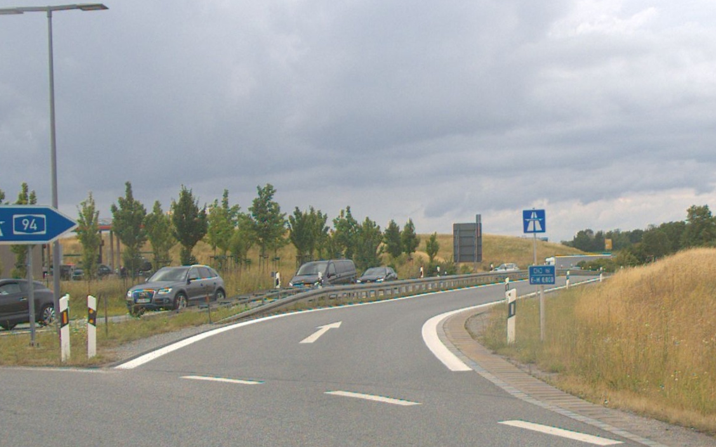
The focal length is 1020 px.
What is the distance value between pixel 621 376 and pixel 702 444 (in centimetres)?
415

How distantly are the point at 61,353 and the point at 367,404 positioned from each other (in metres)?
8.22

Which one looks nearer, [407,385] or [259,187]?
[407,385]

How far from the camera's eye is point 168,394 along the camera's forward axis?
12.2m

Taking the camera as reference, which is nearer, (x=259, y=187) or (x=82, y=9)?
(x=82, y=9)

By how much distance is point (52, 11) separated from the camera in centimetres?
2330

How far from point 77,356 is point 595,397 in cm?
931

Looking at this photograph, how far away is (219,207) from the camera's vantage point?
3168 inches

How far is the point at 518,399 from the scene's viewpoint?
11012 millimetres

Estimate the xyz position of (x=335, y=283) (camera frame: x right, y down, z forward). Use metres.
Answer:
(-0.99, 2.50, 44.92)

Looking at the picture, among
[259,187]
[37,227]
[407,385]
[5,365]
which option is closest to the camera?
[407,385]

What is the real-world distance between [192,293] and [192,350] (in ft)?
56.6

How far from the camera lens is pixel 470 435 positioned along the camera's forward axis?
866 centimetres

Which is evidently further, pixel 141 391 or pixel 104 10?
pixel 104 10

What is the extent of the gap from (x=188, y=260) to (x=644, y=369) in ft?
180

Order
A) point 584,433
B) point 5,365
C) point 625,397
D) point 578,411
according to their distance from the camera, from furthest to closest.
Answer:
point 5,365
point 625,397
point 578,411
point 584,433

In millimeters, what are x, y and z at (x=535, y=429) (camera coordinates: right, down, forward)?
(1574, 1744, 8987)

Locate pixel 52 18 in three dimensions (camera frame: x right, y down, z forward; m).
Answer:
(-6.79, -4.34, 23.37)

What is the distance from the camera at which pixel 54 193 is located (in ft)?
76.0

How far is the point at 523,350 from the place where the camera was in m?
16.1

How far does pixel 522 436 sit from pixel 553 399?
2.48 metres

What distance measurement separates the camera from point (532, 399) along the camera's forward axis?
1093 centimetres

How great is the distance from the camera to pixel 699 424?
884 centimetres
